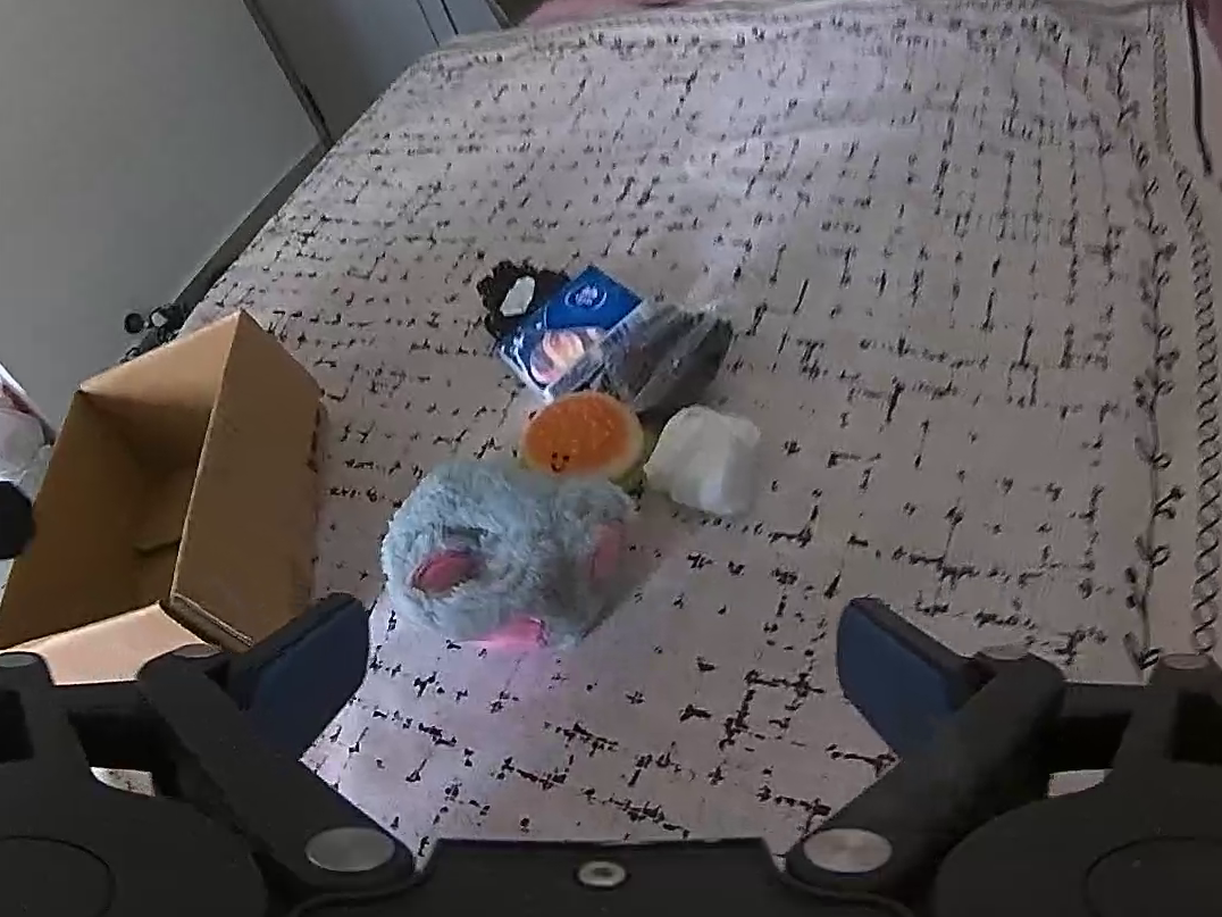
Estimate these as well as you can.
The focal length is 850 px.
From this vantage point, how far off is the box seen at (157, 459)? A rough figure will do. approximately 52 cm
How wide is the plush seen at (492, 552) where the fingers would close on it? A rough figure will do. approximately 9 cm
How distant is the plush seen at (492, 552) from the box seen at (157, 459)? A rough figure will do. approximately 33 cm
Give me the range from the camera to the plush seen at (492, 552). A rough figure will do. approximately 32 cm
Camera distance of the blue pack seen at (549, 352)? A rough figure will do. approximately 44 cm
